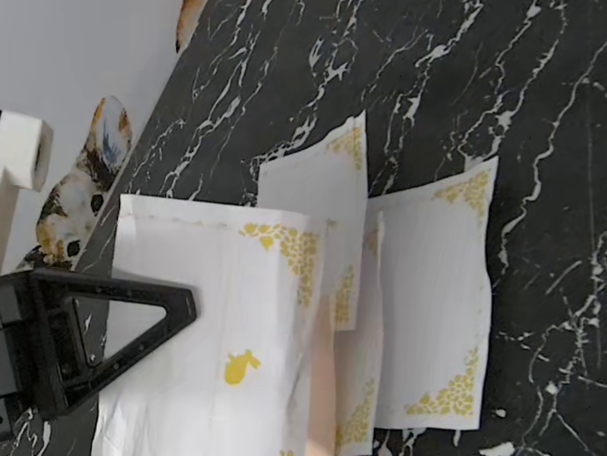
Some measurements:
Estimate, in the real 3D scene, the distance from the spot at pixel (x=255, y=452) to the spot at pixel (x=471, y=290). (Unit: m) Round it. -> 0.15
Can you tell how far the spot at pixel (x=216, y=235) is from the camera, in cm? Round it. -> 29
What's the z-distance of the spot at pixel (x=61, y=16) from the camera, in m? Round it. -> 0.67
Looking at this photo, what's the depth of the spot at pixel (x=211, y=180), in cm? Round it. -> 56
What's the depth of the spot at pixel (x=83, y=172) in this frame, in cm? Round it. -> 71
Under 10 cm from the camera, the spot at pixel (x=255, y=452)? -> no
